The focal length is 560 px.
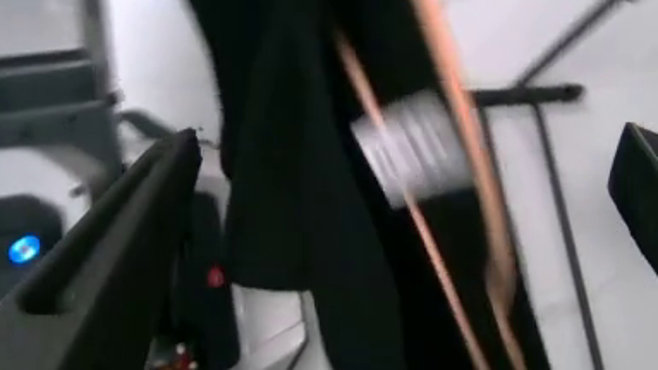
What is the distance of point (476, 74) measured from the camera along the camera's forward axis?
1306 mm

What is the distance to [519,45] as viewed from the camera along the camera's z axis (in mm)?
1339

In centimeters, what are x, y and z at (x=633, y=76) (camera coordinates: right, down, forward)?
(78.2, -27.8, 136.1)

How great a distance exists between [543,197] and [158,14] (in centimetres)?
94.9

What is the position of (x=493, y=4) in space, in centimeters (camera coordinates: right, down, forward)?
(41.8, -45.6, 135.9)

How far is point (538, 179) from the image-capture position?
49.64 inches

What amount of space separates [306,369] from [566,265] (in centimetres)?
60.8

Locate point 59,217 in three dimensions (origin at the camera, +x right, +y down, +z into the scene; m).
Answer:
(-0.191, 0.023, 0.409)

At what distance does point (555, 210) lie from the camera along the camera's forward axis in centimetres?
124.5

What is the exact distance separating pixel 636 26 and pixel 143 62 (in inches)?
48.52

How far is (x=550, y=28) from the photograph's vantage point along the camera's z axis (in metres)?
1.359

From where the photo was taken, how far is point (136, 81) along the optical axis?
116.5cm

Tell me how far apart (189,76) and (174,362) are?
1.891 feet

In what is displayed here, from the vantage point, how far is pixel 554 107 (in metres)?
1.314

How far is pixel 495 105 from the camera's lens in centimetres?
126.8

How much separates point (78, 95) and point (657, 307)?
4.131 feet

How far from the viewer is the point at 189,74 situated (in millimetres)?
1184
